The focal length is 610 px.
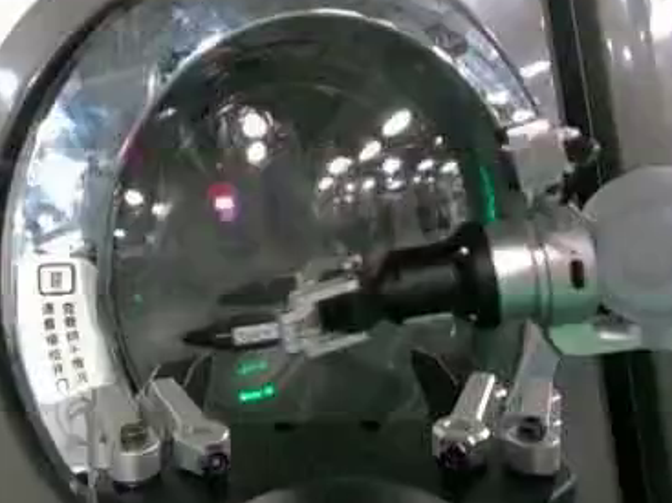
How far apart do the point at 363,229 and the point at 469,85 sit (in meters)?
0.171

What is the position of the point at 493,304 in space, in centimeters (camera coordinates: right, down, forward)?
(9.3, 3.1, 37.1)

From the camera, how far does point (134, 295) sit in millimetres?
467

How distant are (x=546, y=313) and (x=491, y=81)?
0.982ft

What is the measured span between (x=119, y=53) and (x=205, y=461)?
408 millimetres

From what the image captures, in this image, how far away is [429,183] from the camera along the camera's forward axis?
0.572 m

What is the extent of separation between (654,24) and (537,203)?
489 millimetres

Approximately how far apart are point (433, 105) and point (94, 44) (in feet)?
0.997

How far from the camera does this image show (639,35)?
72.4cm

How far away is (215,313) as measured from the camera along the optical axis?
49.0 cm

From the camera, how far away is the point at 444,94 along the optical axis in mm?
569

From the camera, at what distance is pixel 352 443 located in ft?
0.489

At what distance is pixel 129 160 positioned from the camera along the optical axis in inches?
18.30

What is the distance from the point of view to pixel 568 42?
0.714m

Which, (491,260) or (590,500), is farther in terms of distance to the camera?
(590,500)

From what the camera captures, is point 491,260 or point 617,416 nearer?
point 491,260

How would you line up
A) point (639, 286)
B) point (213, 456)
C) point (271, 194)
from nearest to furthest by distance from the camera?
point (213, 456) < point (639, 286) < point (271, 194)

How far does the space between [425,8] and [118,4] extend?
28.8 cm

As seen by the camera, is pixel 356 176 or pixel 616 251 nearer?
pixel 616 251

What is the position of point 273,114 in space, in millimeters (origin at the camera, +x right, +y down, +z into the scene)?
(-55, -121, 526)

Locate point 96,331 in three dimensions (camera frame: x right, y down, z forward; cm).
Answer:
(-18.2, 6.1, 44.7)

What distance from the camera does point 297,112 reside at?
0.535 meters

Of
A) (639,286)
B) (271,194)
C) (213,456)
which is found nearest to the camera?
(213,456)
